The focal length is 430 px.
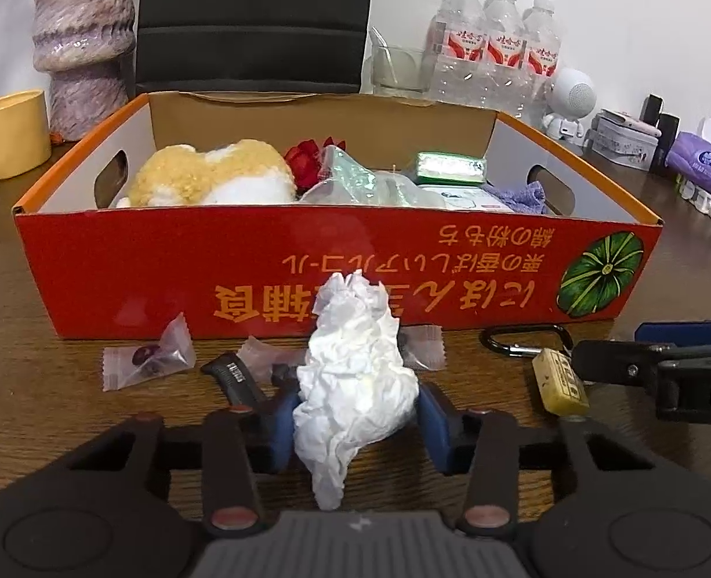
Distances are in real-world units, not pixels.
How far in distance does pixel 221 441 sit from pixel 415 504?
88mm

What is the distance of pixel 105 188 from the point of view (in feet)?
0.770

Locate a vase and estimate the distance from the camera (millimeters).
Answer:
(80,36), 342 millimeters

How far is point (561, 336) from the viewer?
22.4 cm

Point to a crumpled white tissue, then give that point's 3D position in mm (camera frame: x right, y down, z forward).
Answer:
(353, 378), at (-1, 26, 126)

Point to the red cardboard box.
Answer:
(341,274)

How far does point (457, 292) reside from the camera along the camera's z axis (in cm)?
20.0

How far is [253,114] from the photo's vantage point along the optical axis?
0.342 meters

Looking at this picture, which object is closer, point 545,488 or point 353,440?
point 353,440

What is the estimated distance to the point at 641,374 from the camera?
0.144 metres

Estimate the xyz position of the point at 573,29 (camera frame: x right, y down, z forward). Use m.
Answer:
(0.349, -0.415, 0.538)

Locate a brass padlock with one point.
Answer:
[559, 381]

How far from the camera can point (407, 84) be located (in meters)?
0.519

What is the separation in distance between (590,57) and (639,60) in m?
0.122

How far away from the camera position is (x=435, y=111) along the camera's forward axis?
1.205 ft

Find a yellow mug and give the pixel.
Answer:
[8, 134]

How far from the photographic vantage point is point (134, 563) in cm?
4.5

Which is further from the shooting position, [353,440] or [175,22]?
[175,22]

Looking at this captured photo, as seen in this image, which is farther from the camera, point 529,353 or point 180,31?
point 180,31

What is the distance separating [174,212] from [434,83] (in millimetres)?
483

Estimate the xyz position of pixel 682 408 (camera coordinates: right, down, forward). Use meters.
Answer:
(0.113, 0.042, 0.114)

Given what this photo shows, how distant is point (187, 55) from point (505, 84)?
0.421 metres
